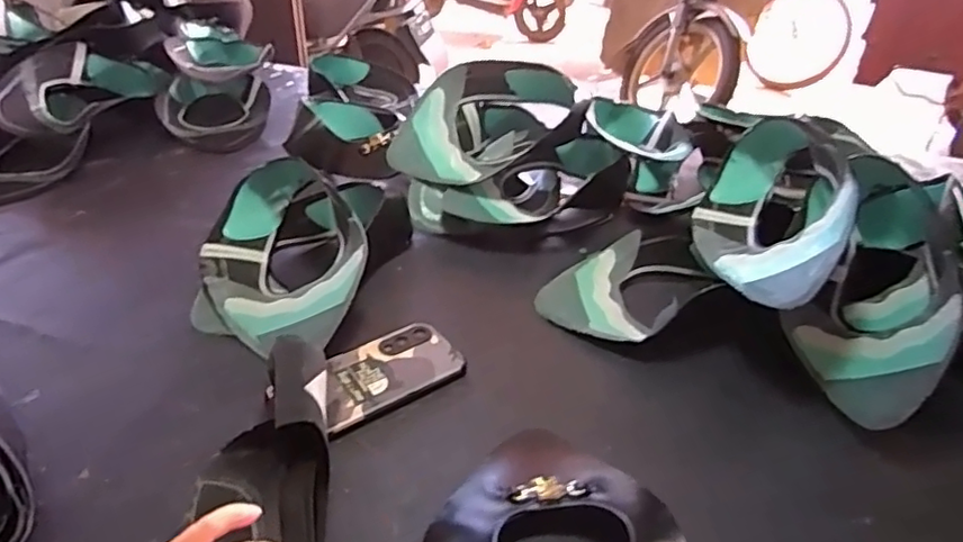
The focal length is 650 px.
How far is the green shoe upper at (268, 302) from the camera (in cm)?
66.2
